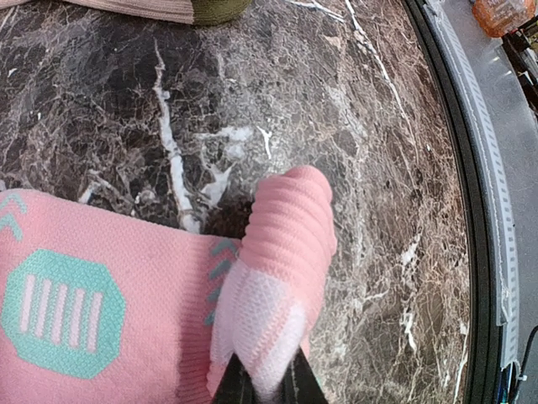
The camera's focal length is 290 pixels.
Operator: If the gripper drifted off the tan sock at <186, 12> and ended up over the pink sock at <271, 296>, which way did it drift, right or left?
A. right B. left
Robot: A
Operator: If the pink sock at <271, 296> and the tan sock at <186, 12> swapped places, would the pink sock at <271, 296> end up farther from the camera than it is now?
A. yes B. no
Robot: A
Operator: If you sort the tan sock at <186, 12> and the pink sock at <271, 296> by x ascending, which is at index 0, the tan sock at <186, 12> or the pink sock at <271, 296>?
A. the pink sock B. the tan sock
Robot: B
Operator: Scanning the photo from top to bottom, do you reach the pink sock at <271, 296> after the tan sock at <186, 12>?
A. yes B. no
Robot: A
